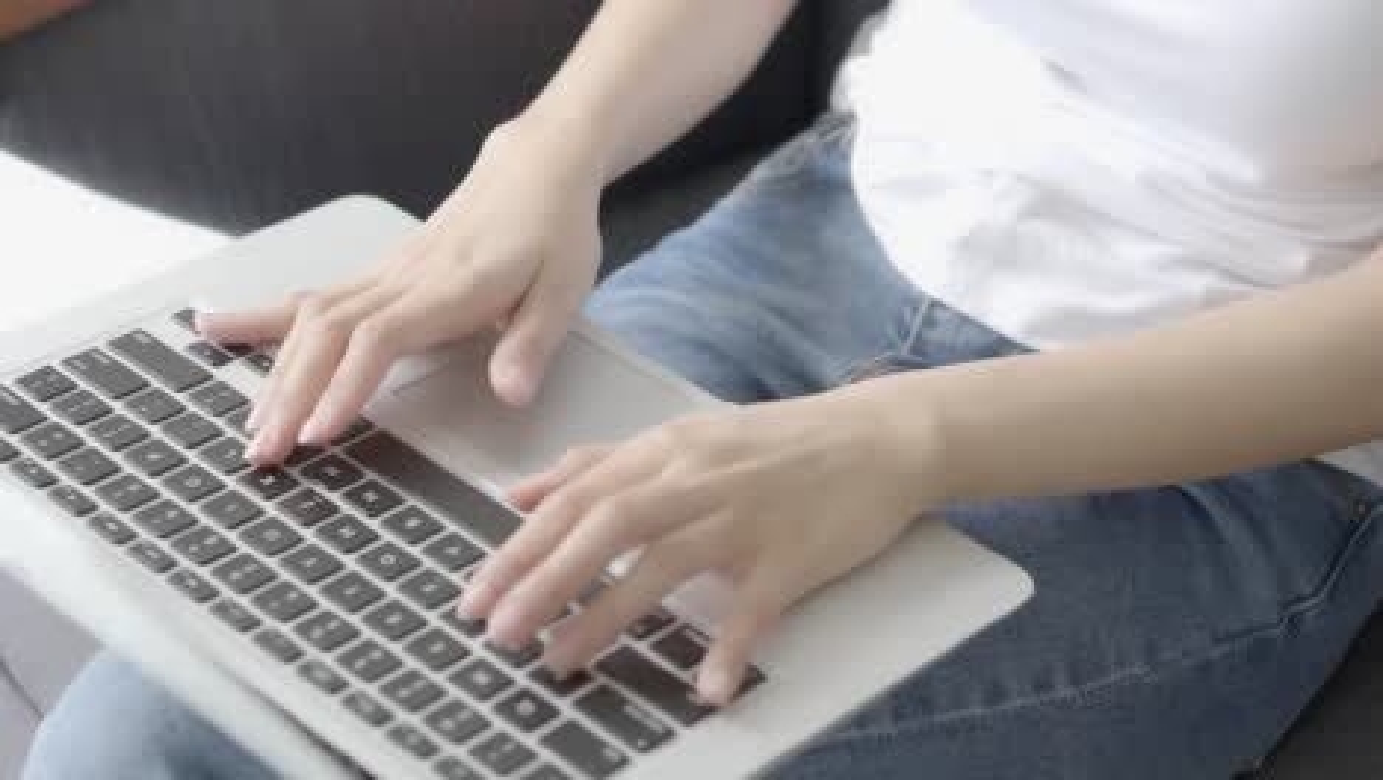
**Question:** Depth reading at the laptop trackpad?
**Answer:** 1.39 meters

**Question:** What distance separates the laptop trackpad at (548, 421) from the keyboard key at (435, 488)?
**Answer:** 0.07 meters

